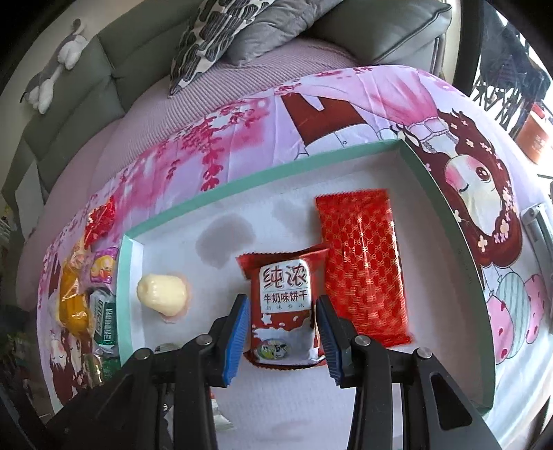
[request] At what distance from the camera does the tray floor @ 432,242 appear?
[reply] The tray floor @ 432,242 sits about 13.4cm away.
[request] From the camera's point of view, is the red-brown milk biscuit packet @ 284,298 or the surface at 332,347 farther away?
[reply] The farther one is the red-brown milk biscuit packet @ 284,298.
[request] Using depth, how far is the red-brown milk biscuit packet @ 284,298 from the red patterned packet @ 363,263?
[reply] They're about 5.8cm apart.
